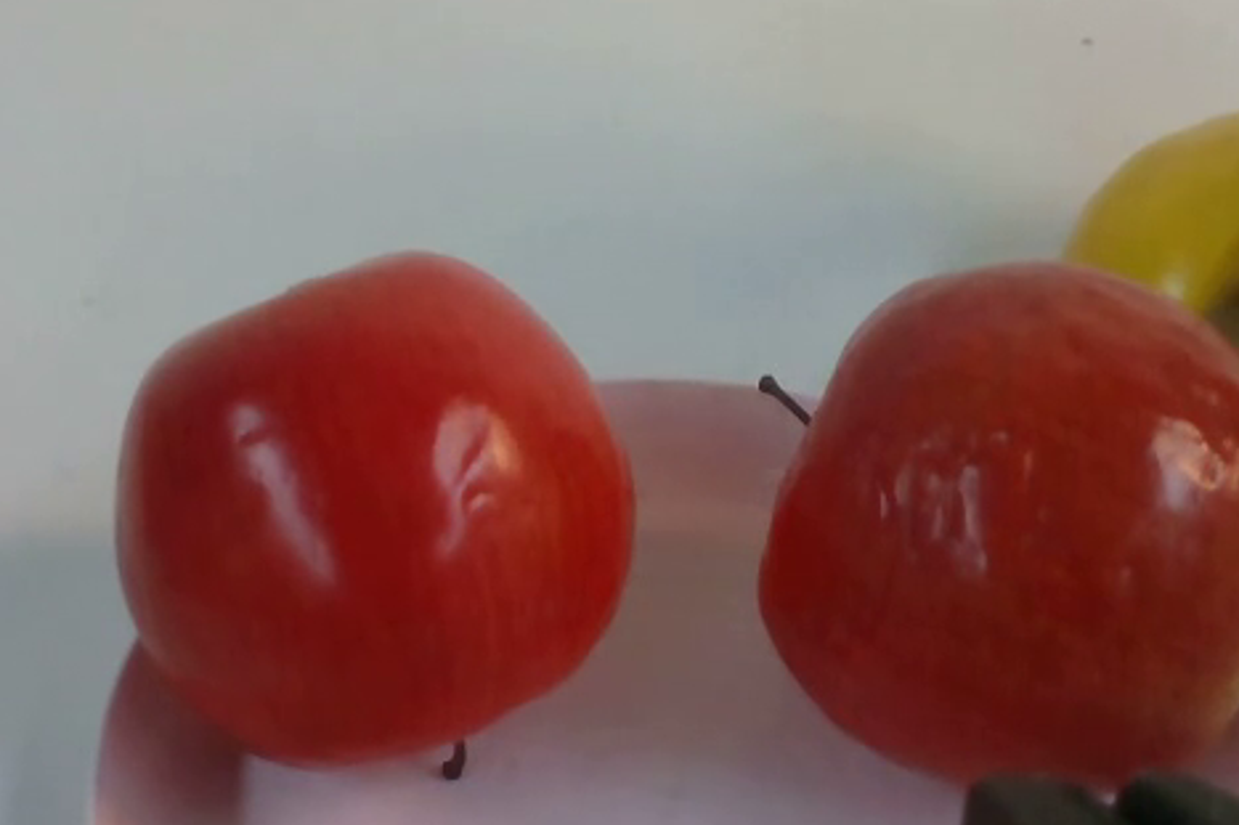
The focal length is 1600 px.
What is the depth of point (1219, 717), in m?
0.208
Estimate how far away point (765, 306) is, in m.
0.365
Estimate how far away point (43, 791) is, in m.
0.272
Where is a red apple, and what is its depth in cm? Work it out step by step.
Position in the image: (1041, 545)
Edges: (932, 770), (1151, 293)
Span in pixels = √((1151 - 932)² + (770 - 293)²) = 525 px
Physical span ≈ 6.9 cm
Distance from the camera = focal length × physical span / span in pixels = 1600 × 6.9 / 525 = 21.0 cm
